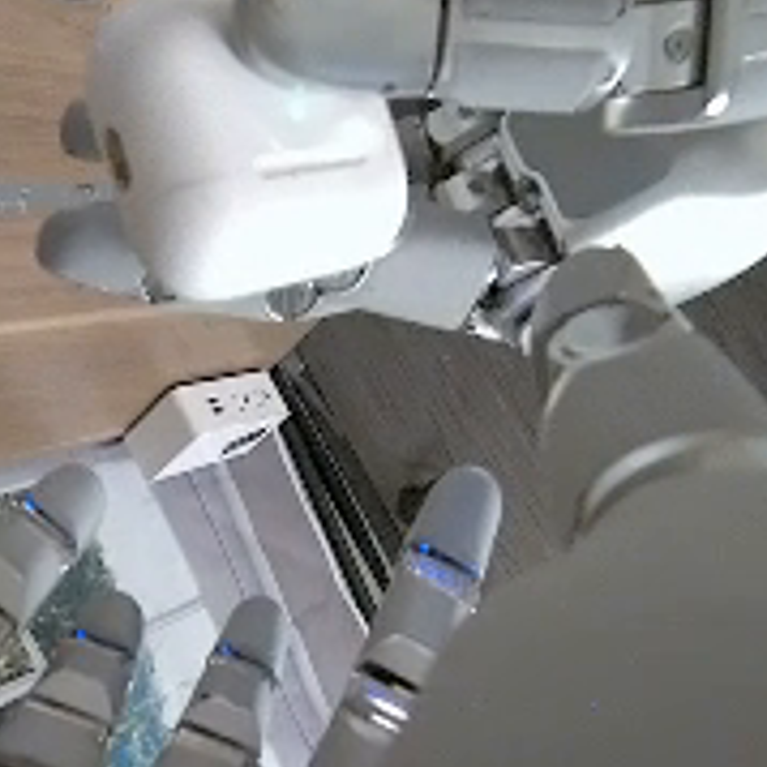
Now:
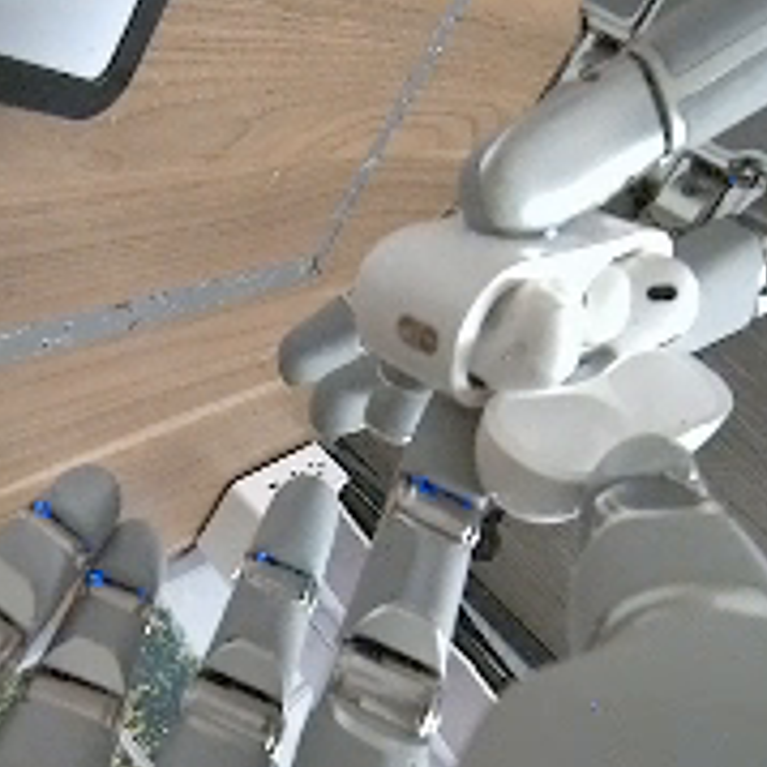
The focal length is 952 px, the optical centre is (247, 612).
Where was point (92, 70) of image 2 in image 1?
out of view
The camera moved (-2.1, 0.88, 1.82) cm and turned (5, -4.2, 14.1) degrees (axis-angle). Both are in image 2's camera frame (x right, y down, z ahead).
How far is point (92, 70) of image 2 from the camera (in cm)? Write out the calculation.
Match in image 1: out of view, so can't triangulate
Depth ≈ 30.9 cm
